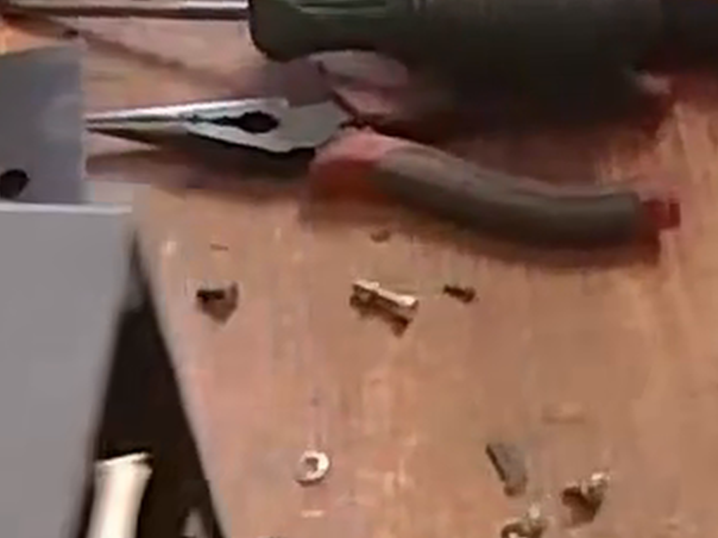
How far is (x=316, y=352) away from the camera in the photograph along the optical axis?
0.345 metres

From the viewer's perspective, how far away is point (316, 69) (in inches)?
14.96

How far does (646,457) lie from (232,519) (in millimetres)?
100

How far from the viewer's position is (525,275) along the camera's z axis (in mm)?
351

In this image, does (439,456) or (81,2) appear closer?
(439,456)

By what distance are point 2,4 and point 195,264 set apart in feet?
0.355

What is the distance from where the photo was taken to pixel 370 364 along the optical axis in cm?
34.2

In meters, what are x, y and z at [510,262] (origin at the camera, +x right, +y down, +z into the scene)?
(0.040, -0.002, 0.352)

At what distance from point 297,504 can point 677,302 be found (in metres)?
0.109

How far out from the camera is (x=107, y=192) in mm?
375

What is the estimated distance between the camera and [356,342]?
1.131 feet

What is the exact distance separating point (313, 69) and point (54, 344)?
0.214 meters

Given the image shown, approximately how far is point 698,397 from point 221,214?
13.4 cm

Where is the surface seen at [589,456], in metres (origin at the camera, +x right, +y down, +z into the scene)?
(0.056, 0.045, 0.324)

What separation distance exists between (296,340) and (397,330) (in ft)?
0.085

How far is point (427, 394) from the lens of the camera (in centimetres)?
33.7

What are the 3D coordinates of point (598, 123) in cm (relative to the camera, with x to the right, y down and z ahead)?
(6.5, -4.0, 36.2)

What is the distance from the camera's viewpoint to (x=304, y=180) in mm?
364

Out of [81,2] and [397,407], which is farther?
[81,2]

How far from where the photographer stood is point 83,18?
40.5 cm
